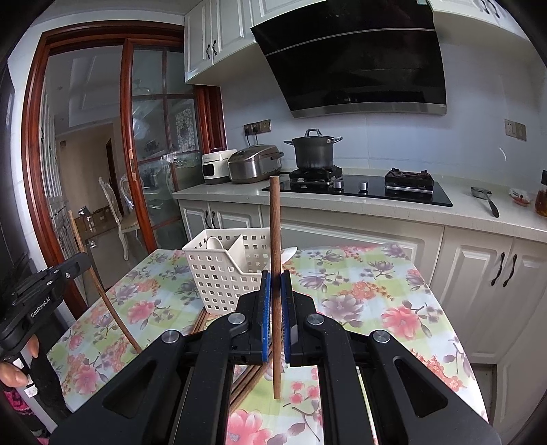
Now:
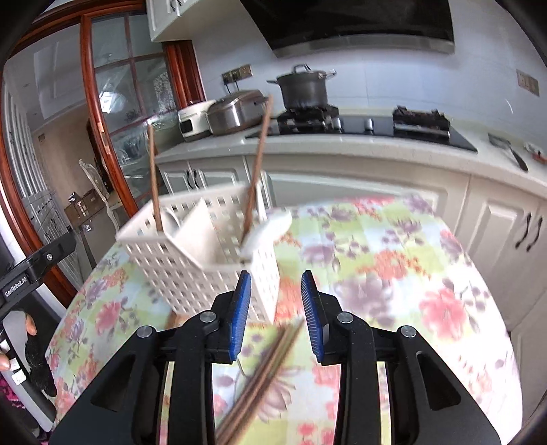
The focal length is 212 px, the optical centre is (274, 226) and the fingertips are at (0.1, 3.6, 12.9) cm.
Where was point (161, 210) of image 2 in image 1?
[210, 237]
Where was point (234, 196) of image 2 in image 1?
[262, 235]
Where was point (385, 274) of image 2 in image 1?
[359, 295]
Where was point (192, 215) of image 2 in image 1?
[235, 243]
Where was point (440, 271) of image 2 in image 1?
[402, 296]
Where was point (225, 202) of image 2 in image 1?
[256, 238]
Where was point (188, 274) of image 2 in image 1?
[230, 278]
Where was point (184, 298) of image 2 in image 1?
[219, 297]
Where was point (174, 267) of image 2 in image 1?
[222, 272]
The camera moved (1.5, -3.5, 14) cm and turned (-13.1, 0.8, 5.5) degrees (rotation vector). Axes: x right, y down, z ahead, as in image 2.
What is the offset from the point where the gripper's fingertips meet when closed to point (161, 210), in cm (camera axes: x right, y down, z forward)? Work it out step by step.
Same point in image 1: (210, 237)
Lens distortion: too large to triangulate
Depth ≈ 24.2 cm
Right of the camera ≈ -14.4 cm
Down from the camera ≈ -2.0 cm
From the fingertips = (right, down, depth) − fingertips = (-14.4, -2.0, 24.2) − (0.1, 3.6, 12.9) = (-14.5, -5.6, 11.3) cm
Would the fingertips close on that exact spot? no
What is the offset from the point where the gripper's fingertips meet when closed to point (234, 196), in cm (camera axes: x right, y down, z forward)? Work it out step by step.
Same point in image 1: (262, 235)
Lens distortion: too large to triangulate
Depth ≈ 22.3 cm
Right of the camera ≈ -4.4 cm
Down from the camera ≈ -3.2 cm
From the fingertips = (right, down, depth) − fingertips = (-4.4, -3.2, 22.3) − (0.1, 3.6, 12.9) = (-4.5, -6.8, 9.4) cm
Would the fingertips close on that exact spot? no
